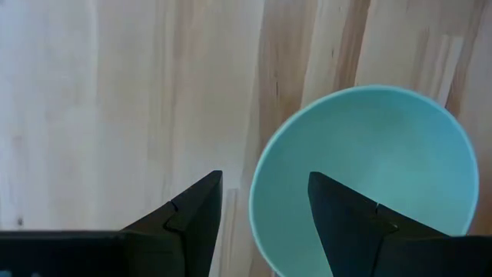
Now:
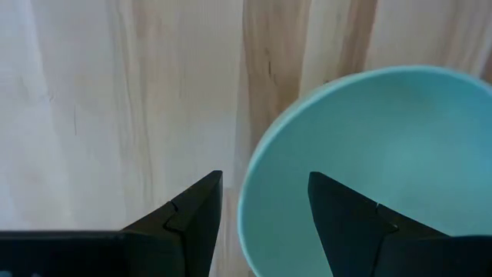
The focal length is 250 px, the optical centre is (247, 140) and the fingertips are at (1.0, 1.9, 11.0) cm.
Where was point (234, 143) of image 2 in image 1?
[244, 148]
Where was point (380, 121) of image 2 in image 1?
[366, 136]
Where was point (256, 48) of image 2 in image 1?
[267, 71]
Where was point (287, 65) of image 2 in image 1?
[291, 88]
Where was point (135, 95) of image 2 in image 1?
[167, 105]
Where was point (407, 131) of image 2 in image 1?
[388, 146]
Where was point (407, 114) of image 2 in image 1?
[387, 130]
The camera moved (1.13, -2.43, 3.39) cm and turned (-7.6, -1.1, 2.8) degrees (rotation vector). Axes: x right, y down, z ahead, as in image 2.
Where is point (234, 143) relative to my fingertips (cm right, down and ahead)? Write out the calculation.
Match in image 1: (244, 148)
Lens distortion: small
Corrected for the turn = (244, 148) rotated by (7.6, 1.1, -2.8) degrees = (248, 115)
Shift in y = 115 − 143 = -28 px
Pixels from centre = 115 − 140 = -25 px
Depth = (focal length × move down − pixels from centre × move ahead) / shift = (250 × (-2.43) − (-25) × 3.39) / (-28) = (-607.5 − (-84.75)) / (-28) = -522.75 / (-28) = 18.7 cm
Right of the camera = (x − centre x) × depth / focal length = (234 − 247) × 18.7 / 250 = -1.0 cm
Down from the camera = (y − centre y) × depth / focal length = (143 − 140) × 18.7 / 250 = 0.2 cm
Offset = (right, down, depth) − fingertips = (-1.0, 0.2, 18.7) − (1.0, 1.9, 11.0) = (-2.0, -1.7, 7.7) cm
Would closing now pinch that exact spot? no
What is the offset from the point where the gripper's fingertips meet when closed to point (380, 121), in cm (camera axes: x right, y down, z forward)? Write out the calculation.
Match in image 1: (366, 136)
Lens distortion: small
Corrected for the turn = (366, 136) rotated by (7.6, 1.1, -2.8) degrees = (372, 96)
Shift in y = 96 − 121 = -25 px
Pixels from centre = 96 − 140 = -44 px
Depth = (focal length × move down − pixels from centre × move ahead) / shift = (250 × (-2.43) − (-44) × 3.39) / (-25) = (-607.5 − (-149.16)) / (-25) = -458.34 / (-25) = 18.3 cm
Right of the camera = (x − centre x) × depth / focal length = (380 − 247) × 18.3 / 250 = 9.7 cm
Down from the camera = (y − centre y) × depth / focal length = (121 − 140) × 18.3 / 250 = -1.4 cm
Offset = (right, down, depth) − fingertips = (9.7, -1.4, 18.3) − (1.0, 1.9, 11.0) = (8.7, -3.3, 7.3) cm
Would closing now pinch that exact spot? no
